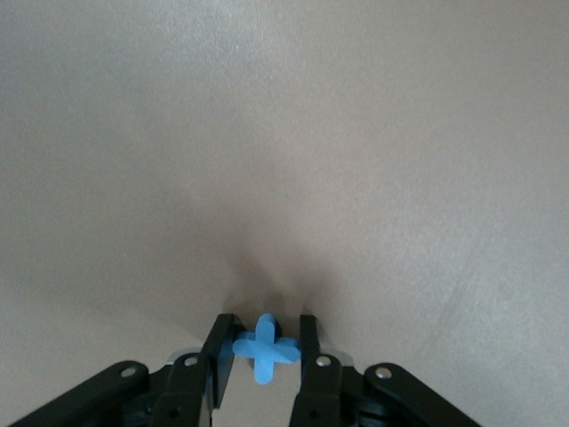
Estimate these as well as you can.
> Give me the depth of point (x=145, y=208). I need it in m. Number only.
0.152
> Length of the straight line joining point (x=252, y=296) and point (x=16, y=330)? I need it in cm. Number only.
11.3
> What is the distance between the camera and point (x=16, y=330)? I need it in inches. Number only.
6.3
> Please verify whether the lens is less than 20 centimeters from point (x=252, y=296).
yes
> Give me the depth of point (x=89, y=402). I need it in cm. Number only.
9.5
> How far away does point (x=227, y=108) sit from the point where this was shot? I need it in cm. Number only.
14.5
